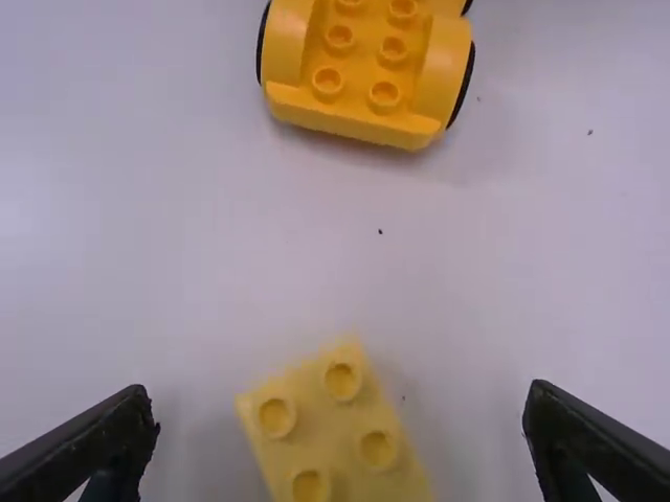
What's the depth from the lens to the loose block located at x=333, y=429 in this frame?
I'd say 9.2 centimetres.

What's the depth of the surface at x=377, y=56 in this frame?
I'd say 11.9 centimetres.

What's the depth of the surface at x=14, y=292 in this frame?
I'd say 11.7 centimetres.

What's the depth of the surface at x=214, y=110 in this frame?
I'd say 13.7 centimetres.

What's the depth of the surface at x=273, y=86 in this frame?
I'd say 11.7 centimetres.

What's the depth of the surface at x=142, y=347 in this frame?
I'd say 11.5 centimetres.

